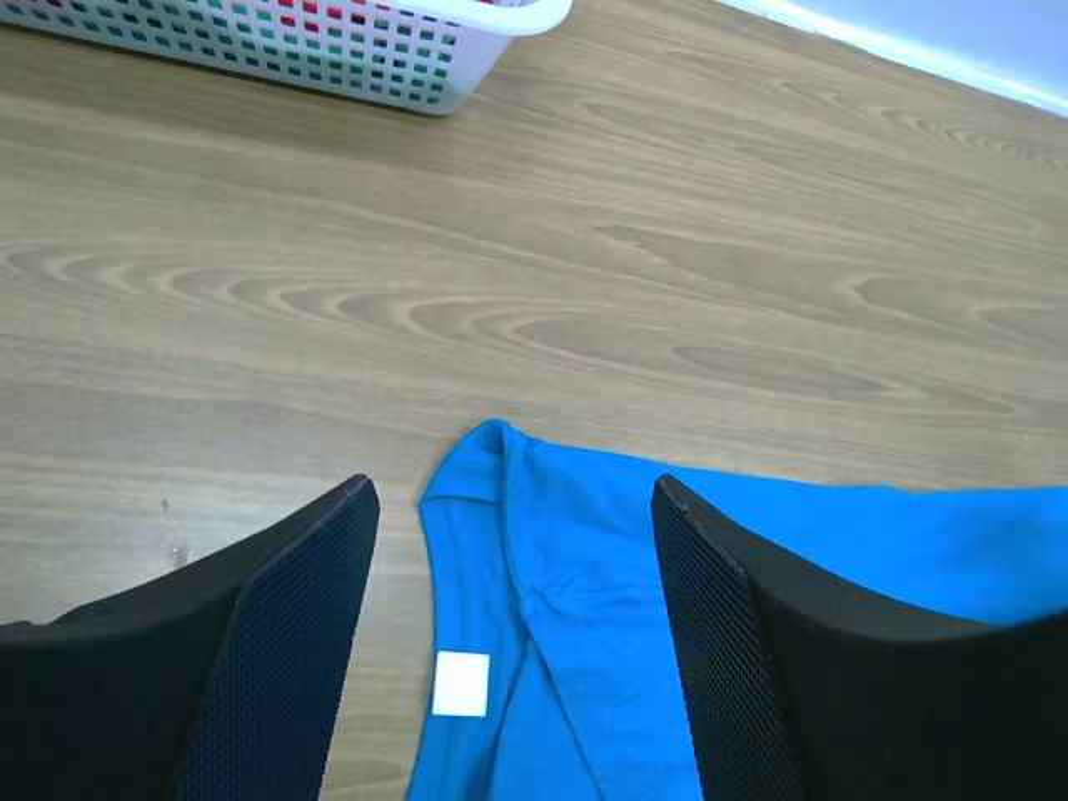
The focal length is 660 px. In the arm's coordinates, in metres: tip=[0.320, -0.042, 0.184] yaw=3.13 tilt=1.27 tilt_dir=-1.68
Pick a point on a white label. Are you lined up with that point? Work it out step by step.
White label: at (461, 675)
Where the gripper would land if it went straight down: (417, 581)
Gap right in the picture: about 0.020 m
Gap up in the picture: about -0.040 m
Picture right, in the arm's axes = (cos(yaw), sin(yaw)) = (cos(3.13), sin(3.13)) = (-1.000, 0.012)
Picture up, in the arm's axes = (-sin(yaw), cos(yaw)) = (-0.012, -1.000)
Move = gap right * picture right + gap up * picture up = 0.020 * (-1.000, 0.012) + (-0.040) * (-0.012, -1.000) = (-0.020, 0.040) m
Target = tip + move = (0.320, -0.042) + (-0.020, 0.040) = (0.300, -0.002) m
Distance to move = sqrt((-0.020)^2 + 0.040^2) = 0.045 m
Lined up (within 0.02 m)? 0.045 >= 0.02, so no
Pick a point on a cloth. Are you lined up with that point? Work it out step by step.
Cloth: at (539, 526)
Where the gripper would land if it went straight down: (417, 581)
Gap right in the picture: about 0.056 m
Gap up in the picture: about 0.027 m
Picture right, in the arm's axes = (cos(yaw), sin(yaw)) = (cos(3.13), sin(3.13)) = (-1.000, 0.012)
Picture up, in the arm's axes = (-sin(yaw), cos(yaw)) = (-0.012, -1.000)
Move = gap right * picture right + gap up * picture up = 0.056 * (-1.000, 0.012) + 0.027 * (-0.012, -1.000) = (-0.056, -0.026) m
Target = tip + move = (0.320, -0.042) + (-0.056, -0.026) = (0.264, -0.068) m
Distance to move = sqrt((-0.056)^2 + (-0.026)^2) = 0.062 m
Lined up (within 0.02 m)? 0.062 >= 0.02, so no
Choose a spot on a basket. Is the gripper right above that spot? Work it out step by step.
Basket: at (406, 54)
Where the gripper would land if it went straight down: (417, 581)
Gap right in the picture: about -0.031 m
Gap up in the picture: about 0.242 m
Picture right, in the arm's axes = (cos(yaw), sin(yaw)) = (cos(3.13), sin(3.13)) = (-1.000, 0.012)
Picture up, in the arm's axes = (-sin(yaw), cos(yaw)) = (-0.012, -1.000)
Move = gap right * picture right + gap up * picture up = -0.031 * (-1.000, 0.012) + 0.242 * (-0.012, -1.000) = (0.028, -0.242) m
Target = tip + move = (0.320, -0.042) + (0.028, -0.242) = (0.348, -0.284) m
Distance to move = sqrt(0.028^2 + (-0.242)^2) = 0.244 m
Lined up (within 0.02 m)? 0.244 >= 0.02, so no
